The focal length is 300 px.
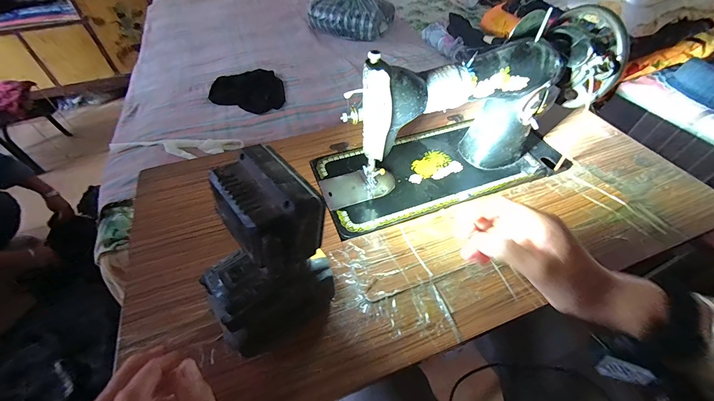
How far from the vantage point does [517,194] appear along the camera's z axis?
18.68 inches

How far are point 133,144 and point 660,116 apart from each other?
1.28 meters

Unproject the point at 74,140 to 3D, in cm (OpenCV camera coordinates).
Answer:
(-159.8, -33.9, 170.9)

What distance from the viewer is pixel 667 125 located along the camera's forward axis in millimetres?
723

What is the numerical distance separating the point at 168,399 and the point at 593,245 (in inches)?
19.90

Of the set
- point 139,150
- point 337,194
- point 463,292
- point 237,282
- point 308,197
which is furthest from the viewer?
point 139,150

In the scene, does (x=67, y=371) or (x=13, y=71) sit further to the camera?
(x=13, y=71)

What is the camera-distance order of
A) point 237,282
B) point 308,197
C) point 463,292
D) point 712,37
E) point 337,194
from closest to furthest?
1. point 308,197
2. point 237,282
3. point 463,292
4. point 337,194
5. point 712,37

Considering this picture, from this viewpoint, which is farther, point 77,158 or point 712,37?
point 77,158

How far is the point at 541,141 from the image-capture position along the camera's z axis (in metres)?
0.56

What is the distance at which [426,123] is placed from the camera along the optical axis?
1.953ft

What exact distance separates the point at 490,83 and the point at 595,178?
0.26 meters

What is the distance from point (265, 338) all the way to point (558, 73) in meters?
0.50

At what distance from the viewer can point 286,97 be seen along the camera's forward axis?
34.21 inches

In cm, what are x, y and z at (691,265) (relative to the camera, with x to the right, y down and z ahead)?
(51.4, 10.0, 46.5)

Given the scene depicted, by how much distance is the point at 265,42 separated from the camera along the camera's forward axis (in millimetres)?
1167

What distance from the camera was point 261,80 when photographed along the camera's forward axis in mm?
902

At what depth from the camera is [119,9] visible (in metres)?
1.62

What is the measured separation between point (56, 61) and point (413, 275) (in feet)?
7.69

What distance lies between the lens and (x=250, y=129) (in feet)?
2.52

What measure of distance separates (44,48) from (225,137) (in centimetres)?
174.1

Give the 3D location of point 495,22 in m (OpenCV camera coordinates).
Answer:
(0.474, -0.607, 1.033)

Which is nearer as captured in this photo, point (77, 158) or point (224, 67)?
point (224, 67)
